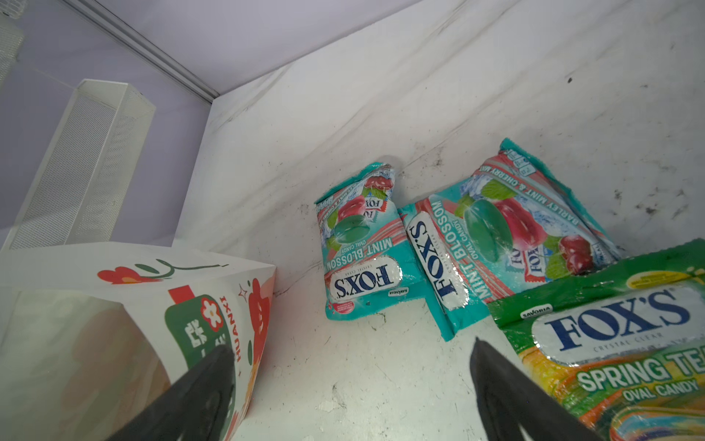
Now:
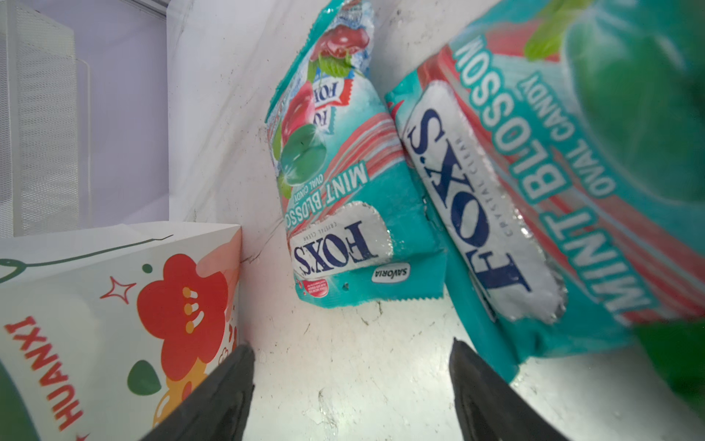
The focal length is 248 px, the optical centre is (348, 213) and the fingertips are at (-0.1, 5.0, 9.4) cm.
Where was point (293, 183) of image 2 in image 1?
[342, 242]
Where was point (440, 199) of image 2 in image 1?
[423, 258]
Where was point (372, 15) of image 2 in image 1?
[394, 174]
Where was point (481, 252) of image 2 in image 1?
[440, 280]
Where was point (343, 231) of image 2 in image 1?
[375, 269]
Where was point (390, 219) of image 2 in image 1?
[401, 265]
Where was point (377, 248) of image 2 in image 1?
[393, 278]
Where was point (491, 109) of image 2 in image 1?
[444, 227]
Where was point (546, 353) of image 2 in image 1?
[463, 325]
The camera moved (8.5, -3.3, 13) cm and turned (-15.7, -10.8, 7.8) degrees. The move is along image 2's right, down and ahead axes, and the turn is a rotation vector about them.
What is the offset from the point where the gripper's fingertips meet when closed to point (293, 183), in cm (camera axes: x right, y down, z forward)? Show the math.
Match in image 1: (342, 242)
Lens distortion: small
Without the rotation = (342, 242) rotated by (15.7, 10.8, -7.8) degrees = (389, 171)
Parallax in x = 389 - 293 = 96 px
Pixels from centre = 389 - 348 = 41 px
Depth = (focal length * move right - pixels from centre * move ahead) / parallax = (248 * 8.5 - 41 * 13) / 96 = (2108 - 533) / 96 = 1575 / 96 = 16.4 cm
Right of the camera = (x - centre x) * depth / focal length = (293 - 348) * 16.4 / 248 = -3.6 cm
Down from the camera = (y - centre y) * depth / focal length = (183 - 213) * 16.4 / 248 = -2.0 cm
From the fingertips = (right, down, depth) - fingertips = (-3.6, -2.0, 16.4) - (-0.1, 5.0, 9.4) = (-3.5, -7.0, 7.0) cm
Between the fingers? no
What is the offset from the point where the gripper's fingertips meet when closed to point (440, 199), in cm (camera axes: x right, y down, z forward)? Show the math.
Match in image 1: (423, 258)
Lens distortion: small
Without the rotation = (423, 258) rotated by (15.7, 10.8, -7.8) degrees = (478, 176)
Parallax in x = 478 - 440 = 38 px
Pixels from centre = 478 - 348 = 130 px
Depth = (focal length * move right - pixels from centre * move ahead) / parallax = (248 * 8.5 - 130 * 13) / 38 = (2108 - 1690) / 38 = 418 / 38 = 11.0 cm
Right of the camera = (x - centre x) * depth / focal length = (440 - 348) * 11.0 / 248 = 4.1 cm
Down from the camera = (y - centre y) * depth / focal length = (199 - 213) * 11.0 / 248 = -0.6 cm
From the fingertips = (right, down, depth) - fingertips = (4.1, -0.6, 11.0) - (-0.1, 5.0, 9.4) = (4.2, -5.6, 1.6) cm
Between the fingers? no
